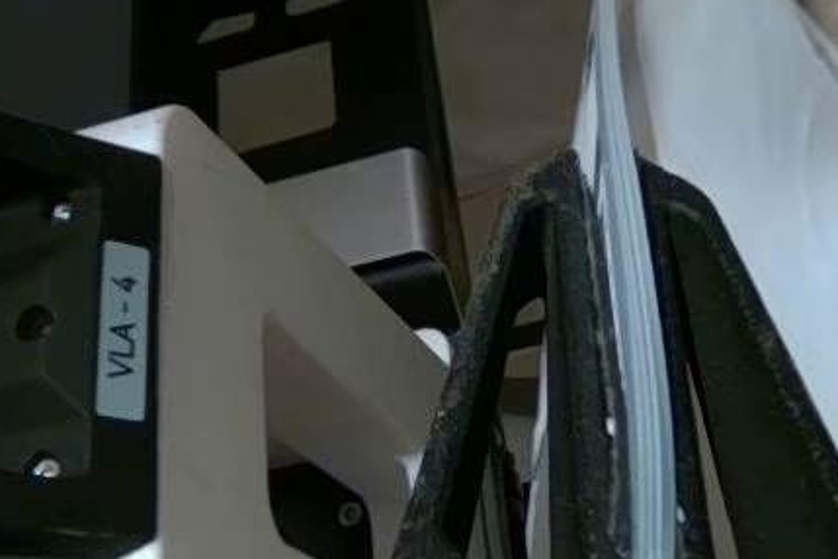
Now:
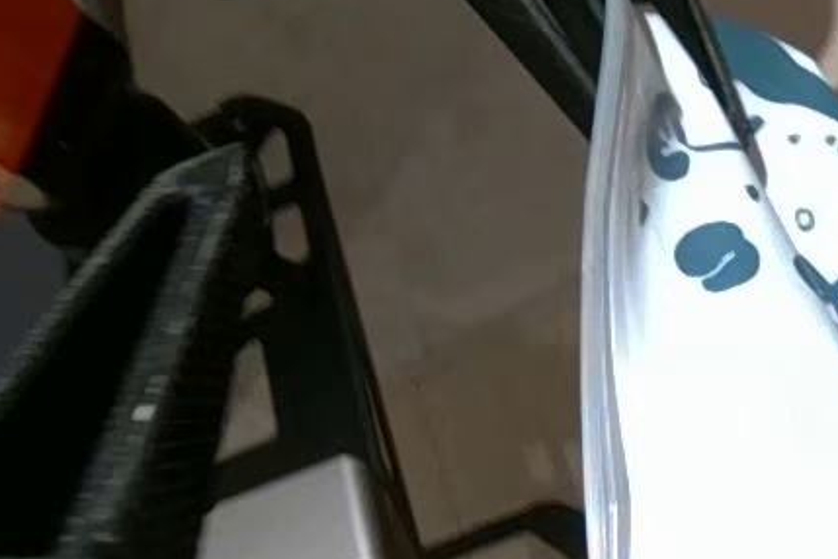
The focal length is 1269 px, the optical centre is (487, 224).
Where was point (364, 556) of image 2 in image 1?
[417, 243]
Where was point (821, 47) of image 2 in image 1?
out of view
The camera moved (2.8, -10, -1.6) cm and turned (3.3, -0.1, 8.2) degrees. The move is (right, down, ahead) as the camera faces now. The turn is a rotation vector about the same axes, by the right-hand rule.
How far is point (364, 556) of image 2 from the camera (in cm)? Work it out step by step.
In image 1: (417, 243)
Lens distortion: small
Without the rotation = (417, 243) rotated by (-3.3, 0.1, -8.2) degrees = (428, 326)
Parallax in y = 326 - 556 = -230 px
Pixels from centre = 326 - 224 = 102 px
Depth = (focal length * move down - pixels from centre * move ahead) / parallax = (1269 * (-10) - 102 * (-1.6)) / (-230) = (-12690 - (-163.2)) / (-230) = -12526.8 / (-230) = 54.5 cm
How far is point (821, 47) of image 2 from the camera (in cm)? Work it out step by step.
In image 1: out of view, so can't triangulate
Depth by eye ~ 45.3 cm
